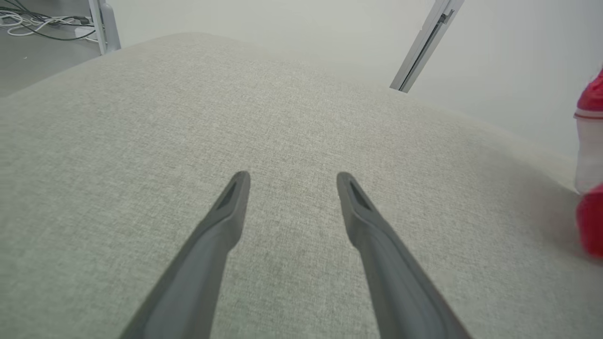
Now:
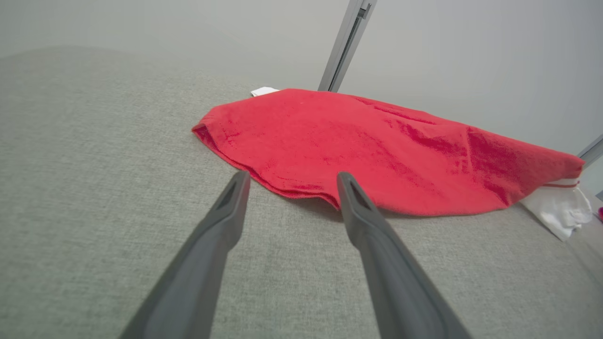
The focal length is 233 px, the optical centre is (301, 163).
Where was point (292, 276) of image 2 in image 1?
[393, 195]
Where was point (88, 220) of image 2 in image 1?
[259, 136]
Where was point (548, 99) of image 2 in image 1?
out of view
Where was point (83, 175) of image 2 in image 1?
[249, 111]
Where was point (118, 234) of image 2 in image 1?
[279, 147]
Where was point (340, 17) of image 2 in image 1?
[423, 19]
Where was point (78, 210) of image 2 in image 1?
[252, 130]
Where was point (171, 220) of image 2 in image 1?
[309, 146]
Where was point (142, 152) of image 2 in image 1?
[282, 104]
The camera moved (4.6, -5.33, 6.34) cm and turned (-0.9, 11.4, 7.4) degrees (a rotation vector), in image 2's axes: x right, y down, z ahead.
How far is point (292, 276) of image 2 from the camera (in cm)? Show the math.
Same point in image 1: (393, 195)
Lens distortion: small
Without the rotation = (393, 195) rotated by (0.9, -11.4, -7.4) degrees = (346, 181)
Shift in y = 181 − 276 = -95 px
Pixels from centre = 181 − 163 = 18 px
Depth = (focal length × move down − pixels from centre × move ahead) ÷ shift = (233 × (-5.33) − 18 × 6.34) ÷ (-95) = (-1241.89 − 114.12) ÷ (-95) = -1356.01 ÷ (-95) = 14.3 cm
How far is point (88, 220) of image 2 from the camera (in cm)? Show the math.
Same point in image 1: (259, 136)
Lens distortion: too large to triangulate
Estimated depth ≈ 13.3 cm
